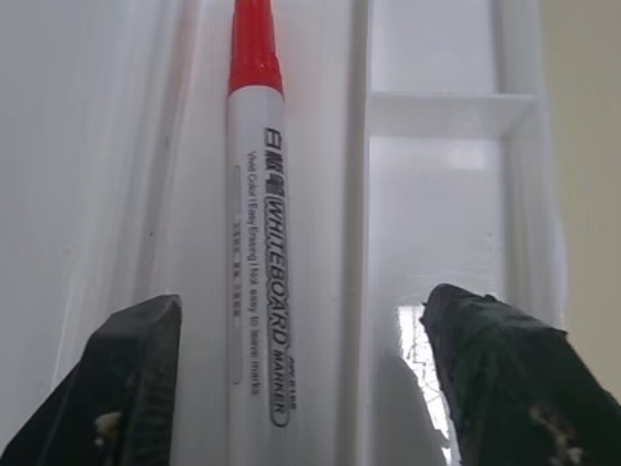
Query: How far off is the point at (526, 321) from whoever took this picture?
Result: Maybe 8.5 centimeters.
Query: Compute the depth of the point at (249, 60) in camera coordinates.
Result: Its depth is about 14.7 centimeters.
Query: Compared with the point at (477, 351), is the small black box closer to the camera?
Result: No small black box in view, so I can't say.
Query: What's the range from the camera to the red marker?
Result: Around 12.3 centimeters.
